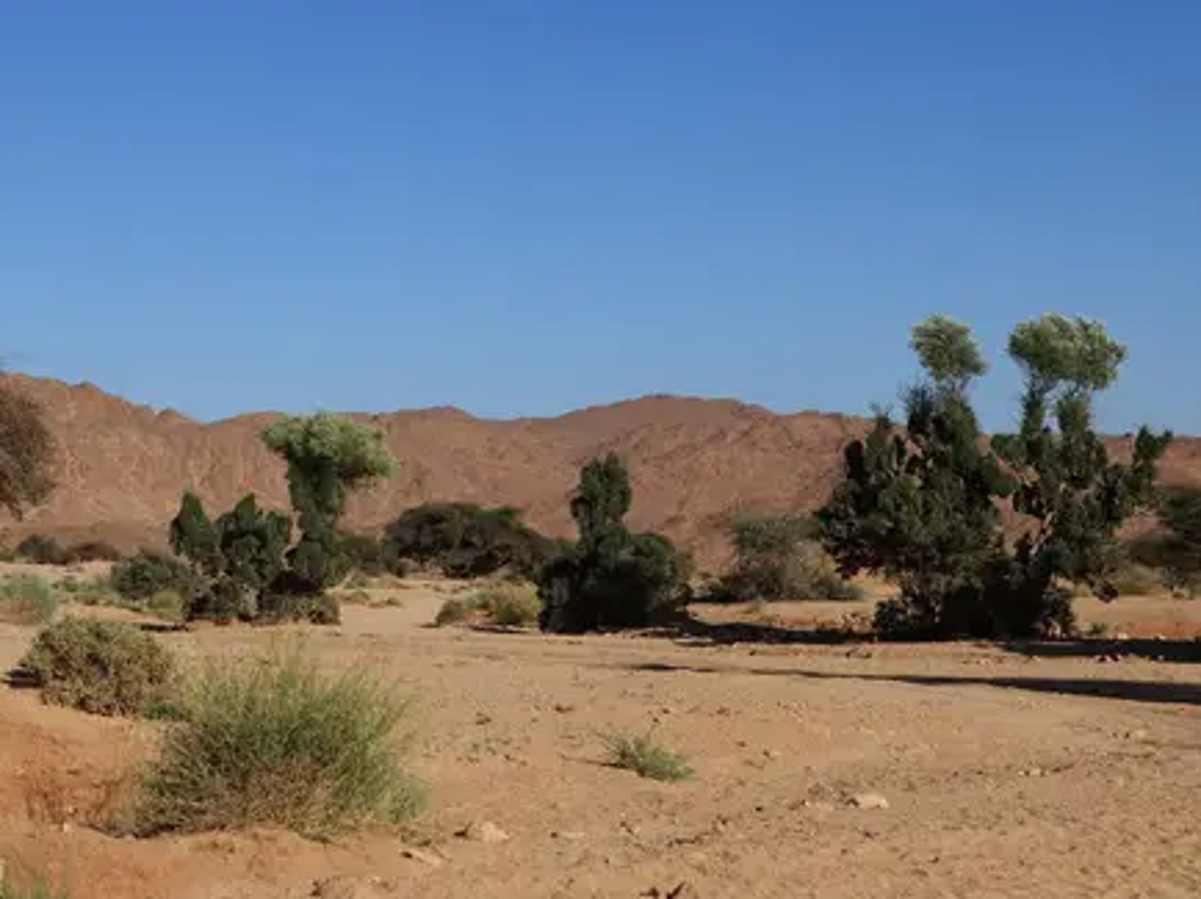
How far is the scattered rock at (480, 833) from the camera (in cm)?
1051.6
